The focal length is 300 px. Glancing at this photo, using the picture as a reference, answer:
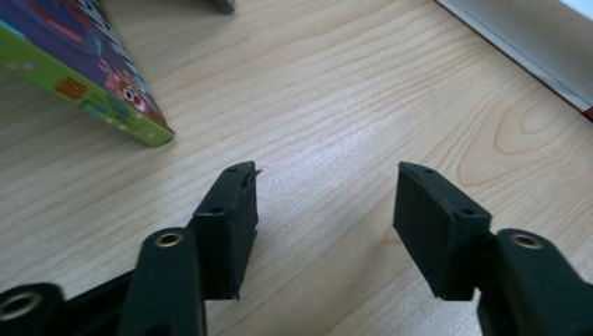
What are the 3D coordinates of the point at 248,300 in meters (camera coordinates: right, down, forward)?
(-0.016, 0.043, 0.099)

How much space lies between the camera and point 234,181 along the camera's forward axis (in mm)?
83

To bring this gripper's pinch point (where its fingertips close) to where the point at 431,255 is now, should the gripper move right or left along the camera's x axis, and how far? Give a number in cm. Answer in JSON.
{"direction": "right", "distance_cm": 2.3}

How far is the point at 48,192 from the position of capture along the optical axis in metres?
0.112

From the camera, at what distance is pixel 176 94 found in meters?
0.142

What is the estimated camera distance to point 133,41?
15.8cm

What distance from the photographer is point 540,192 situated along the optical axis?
0.131 meters

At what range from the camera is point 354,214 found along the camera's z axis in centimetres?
11.9

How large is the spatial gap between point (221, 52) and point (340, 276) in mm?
126

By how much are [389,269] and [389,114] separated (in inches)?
2.95

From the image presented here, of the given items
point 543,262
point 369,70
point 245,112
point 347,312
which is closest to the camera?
point 543,262

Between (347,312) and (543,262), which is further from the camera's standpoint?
(347,312)

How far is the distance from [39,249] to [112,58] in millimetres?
75

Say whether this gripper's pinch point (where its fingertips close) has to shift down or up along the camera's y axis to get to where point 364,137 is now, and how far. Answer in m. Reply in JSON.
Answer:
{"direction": "up", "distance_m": 0.021}

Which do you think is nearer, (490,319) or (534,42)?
(490,319)

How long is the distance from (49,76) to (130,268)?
63mm

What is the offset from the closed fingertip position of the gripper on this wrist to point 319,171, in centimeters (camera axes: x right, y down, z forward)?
(-0.1, -0.5, 1.5)

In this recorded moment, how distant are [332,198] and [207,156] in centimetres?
5.4

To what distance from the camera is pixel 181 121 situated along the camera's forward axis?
0.135m

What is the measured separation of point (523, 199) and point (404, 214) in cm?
7.8

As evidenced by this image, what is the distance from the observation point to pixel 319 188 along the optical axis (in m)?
0.123

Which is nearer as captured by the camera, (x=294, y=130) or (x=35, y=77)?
(x=35, y=77)

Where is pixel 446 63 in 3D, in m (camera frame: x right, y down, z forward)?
(0.086, -0.060, 0.172)

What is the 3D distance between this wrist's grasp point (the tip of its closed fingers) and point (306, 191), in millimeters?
12

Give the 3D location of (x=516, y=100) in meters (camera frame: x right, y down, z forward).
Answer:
(0.118, -0.037, 0.161)

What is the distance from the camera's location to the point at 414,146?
13.9cm

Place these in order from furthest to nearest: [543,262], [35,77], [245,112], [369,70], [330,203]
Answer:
[369,70] > [245,112] > [330,203] > [35,77] > [543,262]
